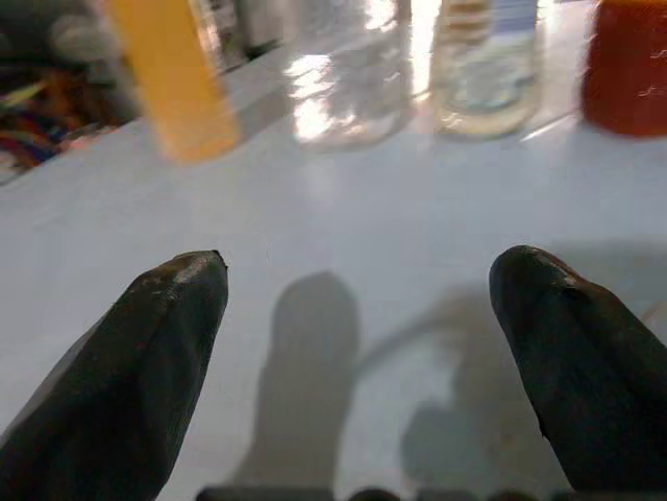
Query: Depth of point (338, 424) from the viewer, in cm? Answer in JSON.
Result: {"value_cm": 10.6}
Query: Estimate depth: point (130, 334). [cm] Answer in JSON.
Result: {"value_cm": 6.5}
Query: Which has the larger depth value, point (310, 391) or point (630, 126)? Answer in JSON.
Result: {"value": "point (630, 126)"}
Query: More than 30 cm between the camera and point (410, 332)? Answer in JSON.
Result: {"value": false}
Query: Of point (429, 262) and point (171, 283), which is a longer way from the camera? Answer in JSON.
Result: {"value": "point (429, 262)"}
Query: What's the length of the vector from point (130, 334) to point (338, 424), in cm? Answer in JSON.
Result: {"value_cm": 6.0}
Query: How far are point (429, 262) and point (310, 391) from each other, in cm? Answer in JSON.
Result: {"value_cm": 6.2}
